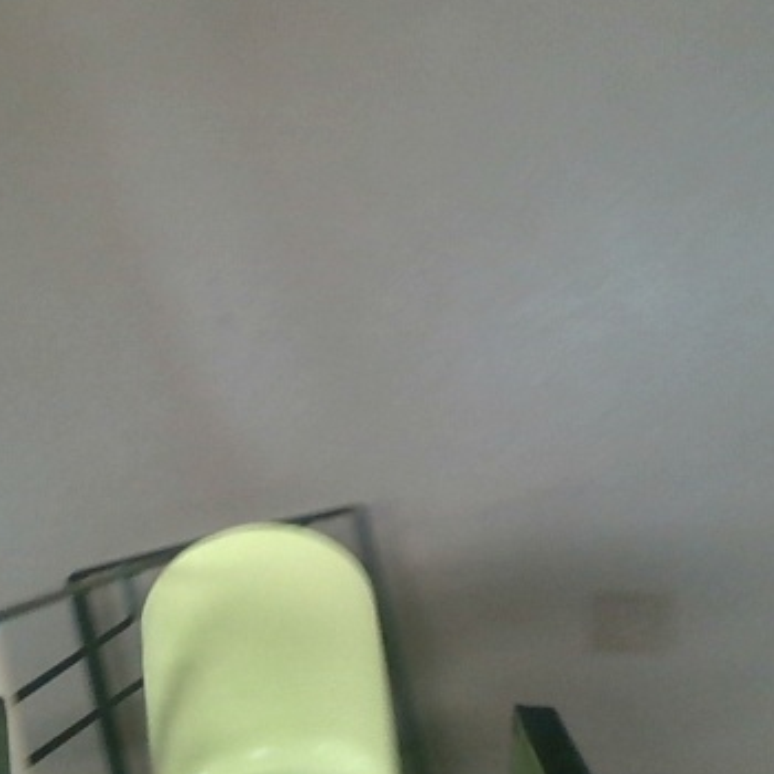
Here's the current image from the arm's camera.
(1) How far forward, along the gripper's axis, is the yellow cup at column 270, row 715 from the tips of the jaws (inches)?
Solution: About 0.5 in along the axis.
